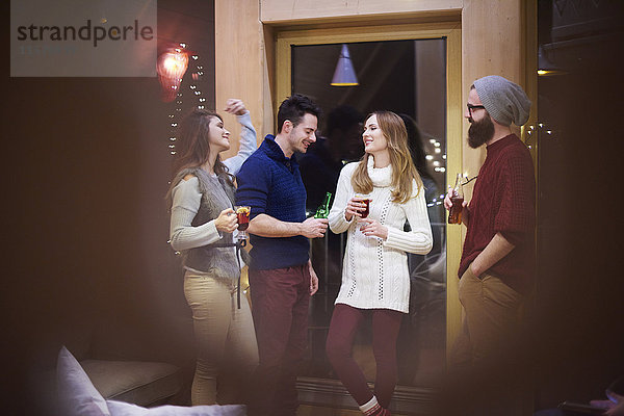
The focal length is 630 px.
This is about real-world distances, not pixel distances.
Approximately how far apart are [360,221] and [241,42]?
1.20m

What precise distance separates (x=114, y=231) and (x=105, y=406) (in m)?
1.30

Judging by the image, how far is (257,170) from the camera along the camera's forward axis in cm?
338

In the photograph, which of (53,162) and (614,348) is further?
(53,162)

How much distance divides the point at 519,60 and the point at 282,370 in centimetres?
204

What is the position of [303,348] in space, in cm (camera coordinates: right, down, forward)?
(-5, 77, 340)

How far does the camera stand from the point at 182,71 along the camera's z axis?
360cm

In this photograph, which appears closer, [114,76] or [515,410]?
[515,410]

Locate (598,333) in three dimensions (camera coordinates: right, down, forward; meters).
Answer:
(1.41, 0.61, 3.07)

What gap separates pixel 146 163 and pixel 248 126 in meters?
0.70

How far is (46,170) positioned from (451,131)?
2.49 metres

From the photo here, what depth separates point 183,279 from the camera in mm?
3564

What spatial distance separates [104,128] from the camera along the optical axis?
3793 mm

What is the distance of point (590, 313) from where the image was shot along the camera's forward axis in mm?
3072

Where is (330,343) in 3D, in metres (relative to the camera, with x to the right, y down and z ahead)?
(0.10, 0.73, 3.36)

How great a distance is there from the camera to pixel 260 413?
349 cm

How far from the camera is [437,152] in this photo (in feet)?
10.6

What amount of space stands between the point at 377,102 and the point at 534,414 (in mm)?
1752

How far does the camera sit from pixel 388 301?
325 centimetres

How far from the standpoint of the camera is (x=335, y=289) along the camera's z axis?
3.36 meters
